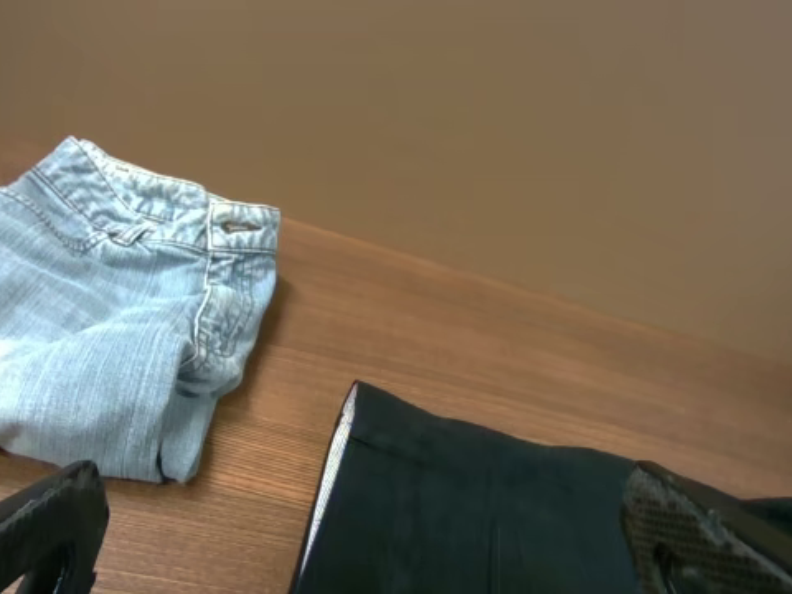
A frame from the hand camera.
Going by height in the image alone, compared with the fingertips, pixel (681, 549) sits lower.
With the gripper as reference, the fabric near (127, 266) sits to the left.
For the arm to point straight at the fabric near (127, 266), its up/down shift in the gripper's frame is 7.4 centimeters down.
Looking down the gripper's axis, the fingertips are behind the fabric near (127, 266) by 27.8 centimeters.
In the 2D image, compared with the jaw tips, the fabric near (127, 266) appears higher.
